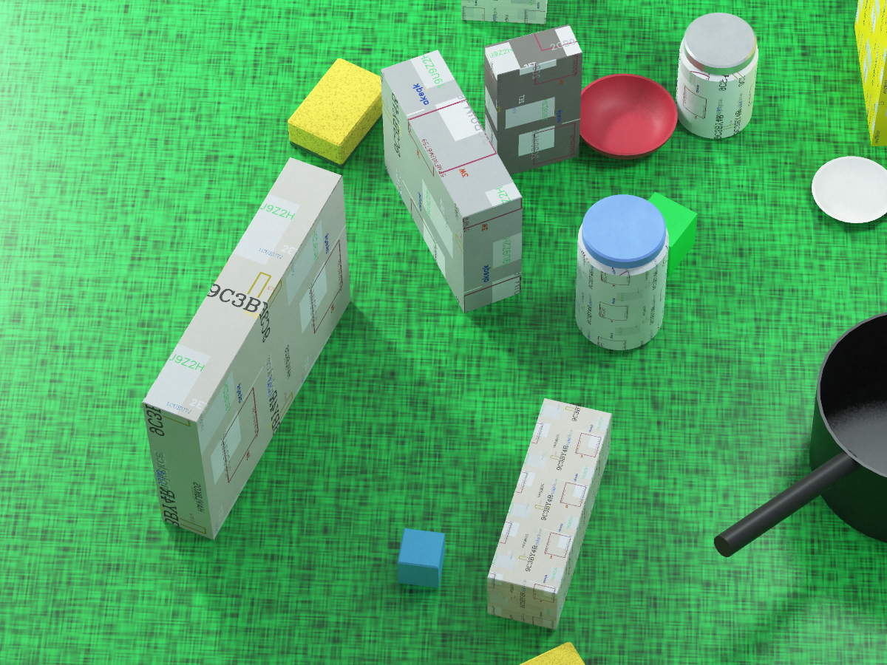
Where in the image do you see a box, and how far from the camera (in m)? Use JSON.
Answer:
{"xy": [249, 349], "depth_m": 2.828}

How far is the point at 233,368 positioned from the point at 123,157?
46.8cm

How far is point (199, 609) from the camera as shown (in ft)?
9.46

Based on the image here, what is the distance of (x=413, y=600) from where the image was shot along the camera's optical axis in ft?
9.47

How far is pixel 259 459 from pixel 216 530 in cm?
9.2

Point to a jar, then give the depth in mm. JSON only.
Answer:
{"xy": [621, 272], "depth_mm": 2934}

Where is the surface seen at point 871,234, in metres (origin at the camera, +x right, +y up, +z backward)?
(0.437, 0.100, -3.123)

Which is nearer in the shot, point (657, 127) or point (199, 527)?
point (199, 527)

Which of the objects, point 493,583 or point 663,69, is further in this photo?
point 663,69

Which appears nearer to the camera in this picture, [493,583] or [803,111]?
[493,583]

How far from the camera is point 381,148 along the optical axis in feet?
10.48

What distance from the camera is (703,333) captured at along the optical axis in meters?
3.06

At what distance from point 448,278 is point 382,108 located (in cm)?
18.5

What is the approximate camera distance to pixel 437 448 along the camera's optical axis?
298.2 cm

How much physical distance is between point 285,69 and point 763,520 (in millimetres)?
805

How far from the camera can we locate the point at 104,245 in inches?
123.15

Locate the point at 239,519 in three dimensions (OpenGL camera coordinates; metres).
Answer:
(-0.196, -0.180, -2.939)

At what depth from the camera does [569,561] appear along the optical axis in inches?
112.11

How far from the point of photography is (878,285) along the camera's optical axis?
10.126 feet
